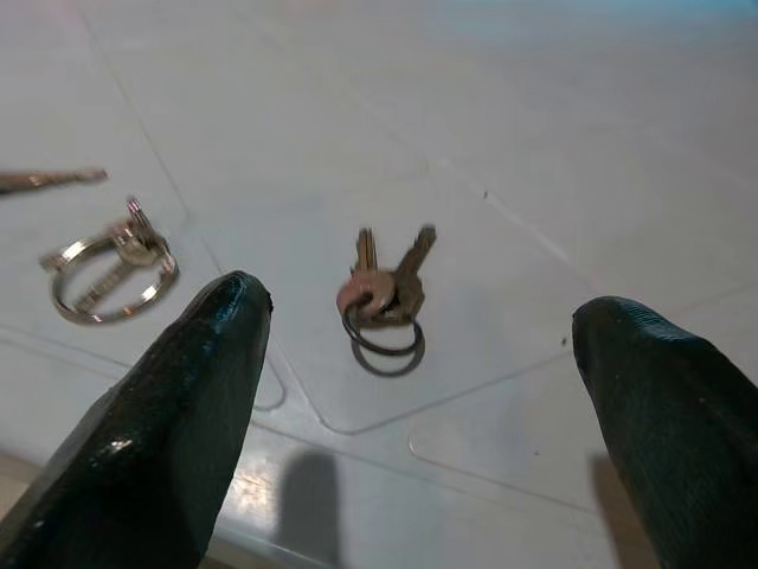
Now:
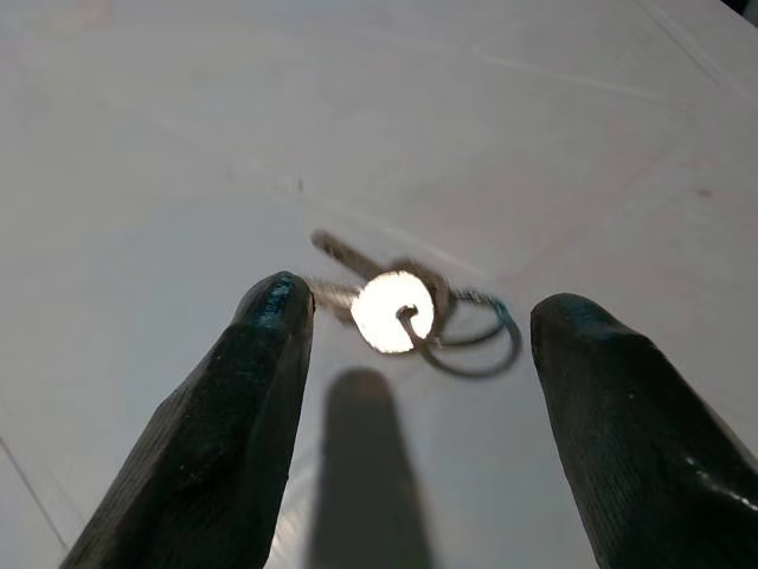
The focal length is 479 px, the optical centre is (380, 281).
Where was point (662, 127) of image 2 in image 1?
out of view
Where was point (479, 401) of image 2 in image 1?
hidden
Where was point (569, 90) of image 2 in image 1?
[722, 185]
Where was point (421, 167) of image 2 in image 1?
[586, 208]
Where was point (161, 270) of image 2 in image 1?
[374, 220]
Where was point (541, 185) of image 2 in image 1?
[684, 251]
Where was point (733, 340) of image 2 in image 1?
out of view
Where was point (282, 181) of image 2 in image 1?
[472, 184]
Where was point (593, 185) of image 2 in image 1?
[729, 264]
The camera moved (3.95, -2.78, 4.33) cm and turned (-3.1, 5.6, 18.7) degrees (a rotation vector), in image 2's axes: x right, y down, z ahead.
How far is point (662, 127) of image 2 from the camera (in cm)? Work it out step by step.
Same point in image 1: out of view, so can't triangulate
Depth by eye ~ 17.9 cm
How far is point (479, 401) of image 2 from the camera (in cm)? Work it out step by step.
Same point in image 1: hidden, so can't triangulate
Depth by eye ~ 11.9 cm
